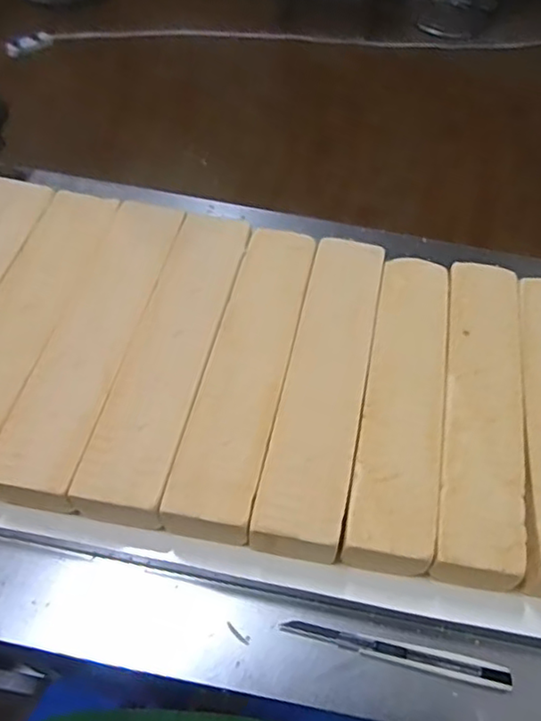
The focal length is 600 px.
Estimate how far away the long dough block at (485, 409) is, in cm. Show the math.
Edge pixels: (497, 268), (478, 587)
Actual size: about 31.9 cm
Size in pixels = sqrt((497 - 478)^2 + (587 - 268)^2) = 320 px
Depth = focal length * actual size / size in pixels = 600 * 31.9 / 320 = 59.8 cm
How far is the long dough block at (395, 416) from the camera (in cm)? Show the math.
Edge pixels: (429, 263), (385, 573)
Actual size: about 31.4 cm
Size in pixels = sqrt((429 - 385)^2 + (573 - 263)^2) = 313 px
Depth = focal length * actual size / size in pixels = 600 * 31.4 / 313 = 60.2 cm
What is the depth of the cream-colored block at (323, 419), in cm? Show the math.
Edge pixels: (352, 242), (290, 556)
Actual size: about 31.7 cm
Size in pixels = sqrt((352 - 290)^2 + (556 - 242)^2) = 320 px
Depth = focal length * actual size / size in pixels = 600 * 31.7 / 320 = 59.4 cm
